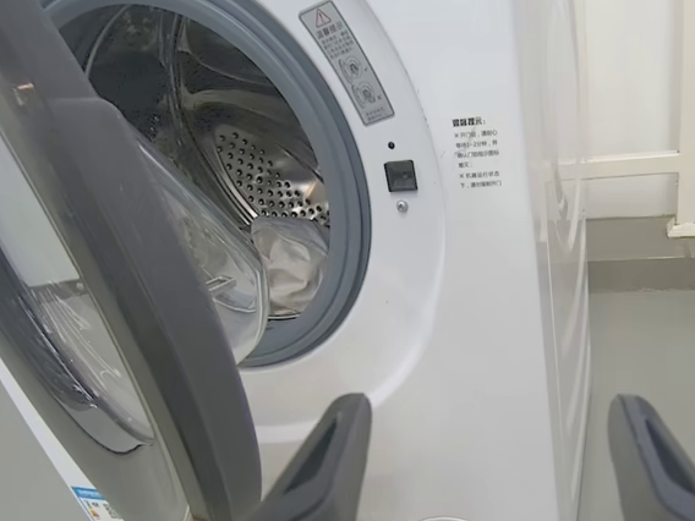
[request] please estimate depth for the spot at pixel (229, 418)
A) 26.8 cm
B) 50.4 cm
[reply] A
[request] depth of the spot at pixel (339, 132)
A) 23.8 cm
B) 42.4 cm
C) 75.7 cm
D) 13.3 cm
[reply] B
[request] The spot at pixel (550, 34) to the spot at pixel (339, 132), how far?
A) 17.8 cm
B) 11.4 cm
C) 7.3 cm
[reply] A
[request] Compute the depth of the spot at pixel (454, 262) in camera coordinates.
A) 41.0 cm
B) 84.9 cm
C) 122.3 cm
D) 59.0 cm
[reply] A
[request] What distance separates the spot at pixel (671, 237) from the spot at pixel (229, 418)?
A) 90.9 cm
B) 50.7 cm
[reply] A
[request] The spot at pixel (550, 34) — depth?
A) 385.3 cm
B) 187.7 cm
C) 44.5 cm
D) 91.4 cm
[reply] C
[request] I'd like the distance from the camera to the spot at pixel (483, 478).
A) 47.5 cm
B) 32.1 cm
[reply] A
